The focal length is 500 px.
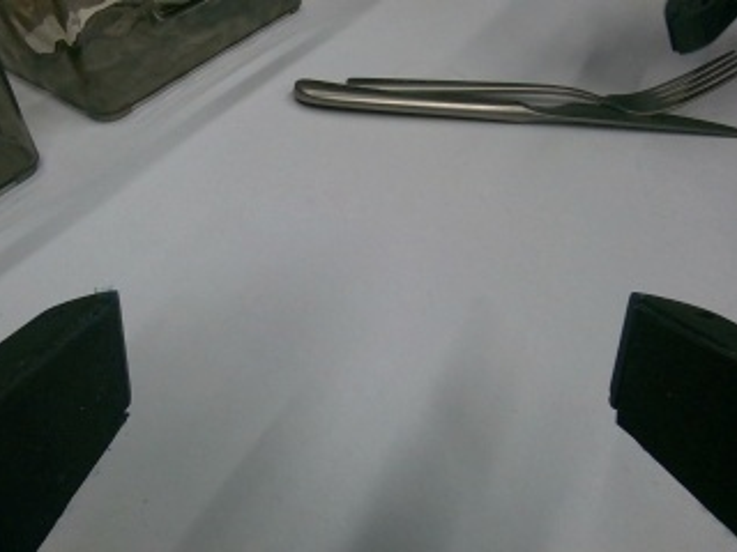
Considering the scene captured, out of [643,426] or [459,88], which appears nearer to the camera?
[643,426]

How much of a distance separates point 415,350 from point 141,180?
0.400 ft

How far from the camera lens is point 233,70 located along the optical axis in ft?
0.789

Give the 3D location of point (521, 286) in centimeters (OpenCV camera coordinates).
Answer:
(5.4, 0.4, 18.4)

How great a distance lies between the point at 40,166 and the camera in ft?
0.597

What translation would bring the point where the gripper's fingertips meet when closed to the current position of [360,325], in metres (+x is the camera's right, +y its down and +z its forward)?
(-0.002, 0.008, 0.049)

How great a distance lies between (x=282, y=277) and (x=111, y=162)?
0.287 feet

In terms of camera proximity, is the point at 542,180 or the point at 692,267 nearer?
the point at 692,267

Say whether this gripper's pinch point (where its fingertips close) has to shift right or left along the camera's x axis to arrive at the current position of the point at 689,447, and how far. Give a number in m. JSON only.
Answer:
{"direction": "right", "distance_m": 0.046}

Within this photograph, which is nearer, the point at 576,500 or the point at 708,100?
the point at 576,500

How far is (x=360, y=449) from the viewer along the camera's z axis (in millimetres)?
138

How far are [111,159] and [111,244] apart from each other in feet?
0.148

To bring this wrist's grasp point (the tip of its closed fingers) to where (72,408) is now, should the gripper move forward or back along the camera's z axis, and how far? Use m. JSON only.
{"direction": "back", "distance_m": 0.044}

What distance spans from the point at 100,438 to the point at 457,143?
19.5cm

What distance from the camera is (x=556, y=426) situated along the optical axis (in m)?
0.153

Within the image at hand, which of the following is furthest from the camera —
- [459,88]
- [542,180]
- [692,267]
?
[459,88]

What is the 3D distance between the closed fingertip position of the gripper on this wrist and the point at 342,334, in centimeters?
4.7

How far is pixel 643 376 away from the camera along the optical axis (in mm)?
80

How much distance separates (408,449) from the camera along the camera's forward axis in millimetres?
140

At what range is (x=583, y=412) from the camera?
0.515ft

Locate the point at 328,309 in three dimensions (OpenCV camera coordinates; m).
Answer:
(-0.014, 0.011, 0.164)

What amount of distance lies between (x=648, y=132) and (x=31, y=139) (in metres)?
0.276

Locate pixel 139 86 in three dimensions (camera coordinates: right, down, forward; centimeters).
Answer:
(-9.8, -8.1, 20.4)

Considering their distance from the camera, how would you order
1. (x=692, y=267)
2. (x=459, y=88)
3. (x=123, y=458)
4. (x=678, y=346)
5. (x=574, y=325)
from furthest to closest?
(x=459, y=88) > (x=692, y=267) > (x=574, y=325) > (x=123, y=458) > (x=678, y=346)

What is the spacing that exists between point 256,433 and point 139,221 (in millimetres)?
90

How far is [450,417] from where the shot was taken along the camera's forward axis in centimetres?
14.9

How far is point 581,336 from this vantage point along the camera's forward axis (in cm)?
17.5
